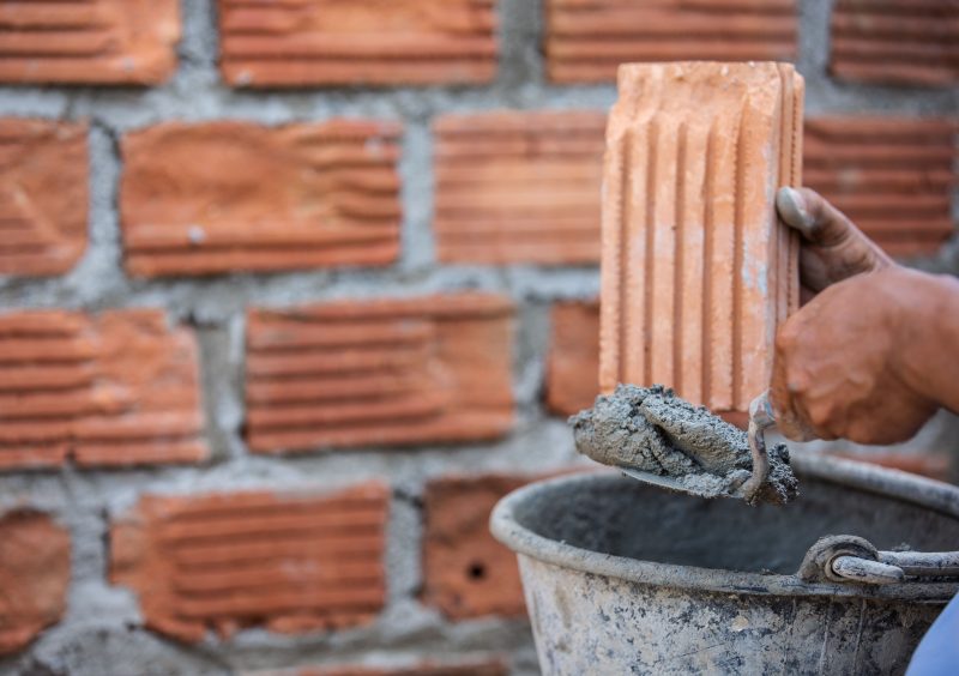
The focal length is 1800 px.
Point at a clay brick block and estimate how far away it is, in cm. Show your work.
Location: (698, 228)
Opposite edges: (686, 398), (712, 62)
Apparent size = √((712 − 686)² + (398 − 62)²) = 337 px
Actual size ≈ 15.5 cm
Depth = focal length × actual size / apparent size = 1800 × 15.5 / 337 = 82.8 cm
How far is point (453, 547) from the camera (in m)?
1.044
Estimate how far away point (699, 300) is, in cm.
82.7
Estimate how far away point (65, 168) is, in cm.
98.6
